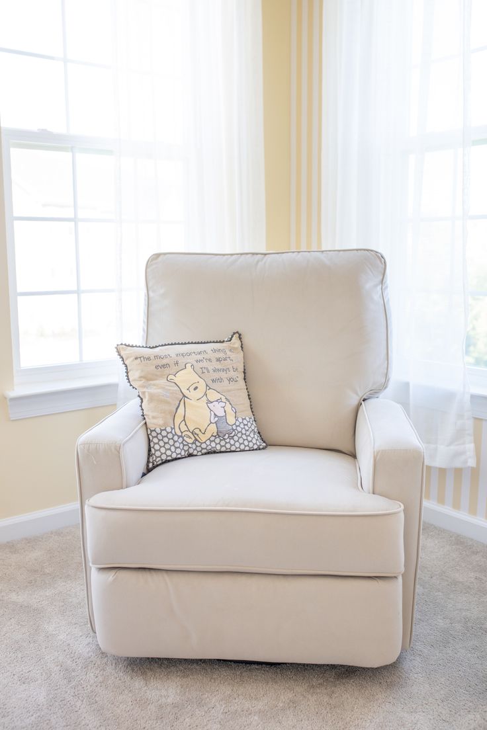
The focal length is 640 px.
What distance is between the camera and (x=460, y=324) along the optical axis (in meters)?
2.30

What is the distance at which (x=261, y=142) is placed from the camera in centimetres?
284

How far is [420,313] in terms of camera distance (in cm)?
241

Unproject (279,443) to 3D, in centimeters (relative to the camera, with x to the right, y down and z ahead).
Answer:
(12, 25, 206)

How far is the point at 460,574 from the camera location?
6.99 feet

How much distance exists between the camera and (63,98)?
2.46 m

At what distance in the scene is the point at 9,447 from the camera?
242 cm

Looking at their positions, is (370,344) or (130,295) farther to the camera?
(130,295)

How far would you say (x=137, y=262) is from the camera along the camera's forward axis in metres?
2.55

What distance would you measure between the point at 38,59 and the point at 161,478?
5.49ft

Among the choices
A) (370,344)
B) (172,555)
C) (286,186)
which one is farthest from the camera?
(286,186)

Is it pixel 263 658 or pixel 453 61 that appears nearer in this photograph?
pixel 263 658

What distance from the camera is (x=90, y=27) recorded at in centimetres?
246

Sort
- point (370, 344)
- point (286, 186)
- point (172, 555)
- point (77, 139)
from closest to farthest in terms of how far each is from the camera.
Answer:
1. point (172, 555)
2. point (370, 344)
3. point (77, 139)
4. point (286, 186)

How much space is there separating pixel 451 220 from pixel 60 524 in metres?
1.88

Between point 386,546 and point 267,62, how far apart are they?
232cm

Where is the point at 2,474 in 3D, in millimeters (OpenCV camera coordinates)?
(-903, 411, 2410)

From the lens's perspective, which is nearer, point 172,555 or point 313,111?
point 172,555

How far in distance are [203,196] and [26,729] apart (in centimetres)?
197

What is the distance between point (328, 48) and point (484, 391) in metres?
1.57

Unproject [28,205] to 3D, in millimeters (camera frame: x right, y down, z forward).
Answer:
(-819, -608, 2441)

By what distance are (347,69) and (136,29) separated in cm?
84

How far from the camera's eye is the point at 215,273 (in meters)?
2.19
